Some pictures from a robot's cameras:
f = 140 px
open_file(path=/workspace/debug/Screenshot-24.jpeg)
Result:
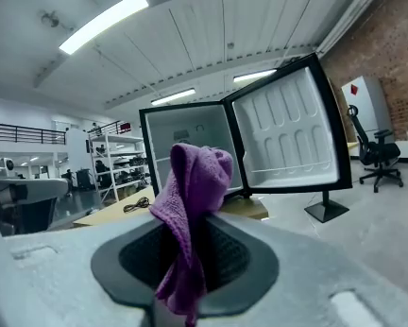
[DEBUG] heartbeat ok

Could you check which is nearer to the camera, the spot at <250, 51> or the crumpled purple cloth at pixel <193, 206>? The crumpled purple cloth at pixel <193, 206>.
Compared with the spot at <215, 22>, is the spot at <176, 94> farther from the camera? Yep.
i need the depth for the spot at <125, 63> 1.95 m.
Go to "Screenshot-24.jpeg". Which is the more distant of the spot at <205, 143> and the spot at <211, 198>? The spot at <205, 143>.
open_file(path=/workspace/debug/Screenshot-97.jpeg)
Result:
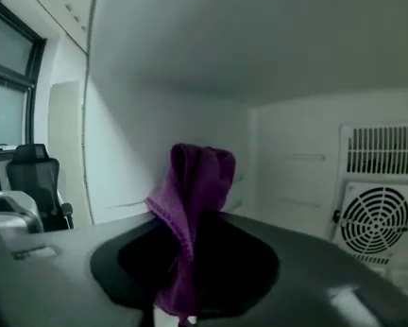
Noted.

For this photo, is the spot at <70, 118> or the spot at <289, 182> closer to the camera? The spot at <289, 182>.
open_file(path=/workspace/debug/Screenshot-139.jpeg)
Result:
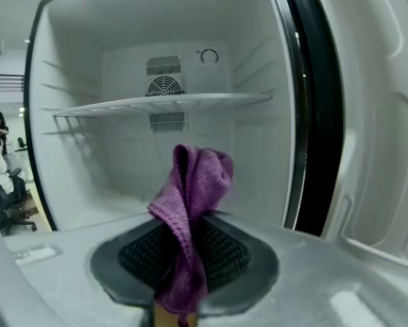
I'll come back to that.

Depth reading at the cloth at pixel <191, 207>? 0.10 m.
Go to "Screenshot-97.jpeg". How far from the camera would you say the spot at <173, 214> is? 0.09 m.
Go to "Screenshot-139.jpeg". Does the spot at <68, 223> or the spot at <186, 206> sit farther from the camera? The spot at <68, 223>.
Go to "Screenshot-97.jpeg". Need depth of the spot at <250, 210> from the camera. 0.23 m.
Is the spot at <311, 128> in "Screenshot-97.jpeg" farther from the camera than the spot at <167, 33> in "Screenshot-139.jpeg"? Nope.
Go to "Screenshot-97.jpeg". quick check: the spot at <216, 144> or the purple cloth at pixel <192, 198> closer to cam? The purple cloth at pixel <192, 198>.
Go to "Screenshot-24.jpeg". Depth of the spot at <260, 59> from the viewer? 2.65 m.
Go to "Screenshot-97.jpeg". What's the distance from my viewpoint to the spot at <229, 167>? 0.11 m.
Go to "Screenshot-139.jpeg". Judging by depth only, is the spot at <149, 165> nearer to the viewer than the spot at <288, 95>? Nope.
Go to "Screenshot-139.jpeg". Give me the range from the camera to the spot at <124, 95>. 0.31 m.
